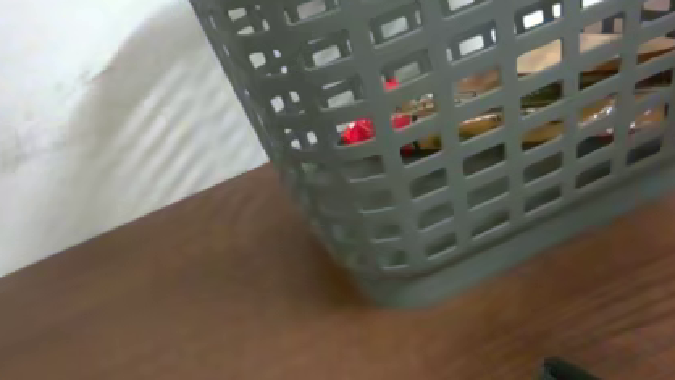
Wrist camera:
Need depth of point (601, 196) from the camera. 35.8 centimetres.
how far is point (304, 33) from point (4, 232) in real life 49.9 centimetres.
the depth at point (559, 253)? 36.7 centimetres.
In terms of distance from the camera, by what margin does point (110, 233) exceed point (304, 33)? 35.8 centimetres.
